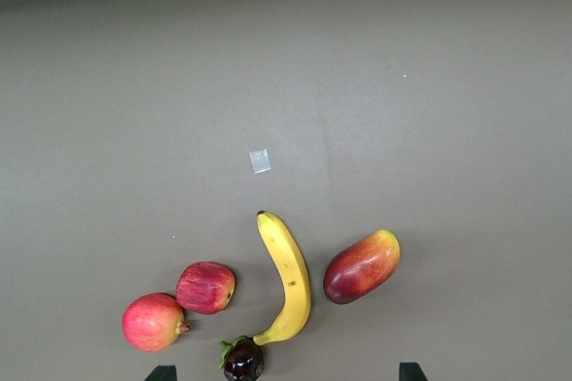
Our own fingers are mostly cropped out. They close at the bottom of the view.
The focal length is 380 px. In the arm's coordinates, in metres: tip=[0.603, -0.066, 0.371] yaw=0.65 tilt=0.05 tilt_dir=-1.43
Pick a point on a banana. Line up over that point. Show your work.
Banana: at (279, 243)
Going straight down, the gripper lands at: (313, 239)
Error right in the picture ≈ -0.044 m
Error up in the picture ≈ 0.001 m
Picture right, in the arm's axes = (cos(yaw), sin(yaw)) = (cos(0.65), sin(0.65)) = (0.796, 0.605)
Picture up, in the arm's axes = (-sin(yaw), cos(yaw)) = (-0.605, 0.796)
Move = error right * picture right + error up * picture up = -0.044 * (0.796, 0.605) + 0.001 * (-0.605, 0.796) = (-0.036, -0.026) m
Target = tip + move = (0.603, -0.066) + (-0.036, -0.026) = (0.567, -0.092) m
Length of the move = sqrt((-0.036)^2 + (-0.026)^2) = 0.044 m
Lined up to begin with (within 0.02 m)? 0.044 >= 0.02, so no
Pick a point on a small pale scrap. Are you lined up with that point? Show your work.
Small pale scrap: at (260, 160)
Going straight down, the gripper lands at: (313, 239)
Error right in the picture ≈ -0.073 m
Error up in the picture ≈ 0.113 m
Picture right, in the arm's axes = (cos(yaw), sin(yaw)) = (cos(0.65), sin(0.65)) = (0.796, 0.605)
Picture up, in the arm's axes = (-sin(yaw), cos(yaw)) = (-0.605, 0.796)
Move = error right * picture right + error up * picture up = -0.073 * (0.796, 0.605) + 0.113 * (-0.605, 0.796) = (-0.126, 0.046) m
Target = tip + move = (0.603, -0.066) + (-0.126, 0.046) = (0.477, -0.020) m
Length of the move = sqrt((-0.126)^2 + 0.046^2) = 0.134 m
Lined up (within 0.02 m)? 0.134 >= 0.02, so no
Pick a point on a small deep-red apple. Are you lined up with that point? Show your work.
Small deep-red apple: at (206, 285)
Going straight down, the gripper lands at: (313, 239)
Error right in the picture ≈ -0.138 m
Error up in the picture ≈ -0.049 m
Picture right, in the arm's axes = (cos(yaw), sin(yaw)) = (cos(0.65), sin(0.65)) = (0.796, 0.605)
Picture up, in the arm's axes = (-sin(yaw), cos(yaw)) = (-0.605, 0.796)
Move = error right * picture right + error up * picture up = -0.138 * (0.796, 0.605) + (-0.049) * (-0.605, 0.796) = (-0.080, -0.122) m
Target = tip + move = (0.603, -0.066) + (-0.080, -0.122) = (0.523, -0.188) m
Length of the move = sqrt((-0.080)^2 + (-0.122)^2) = 0.146 m
Lined up (within 0.02 m)? 0.146 >= 0.02, so no
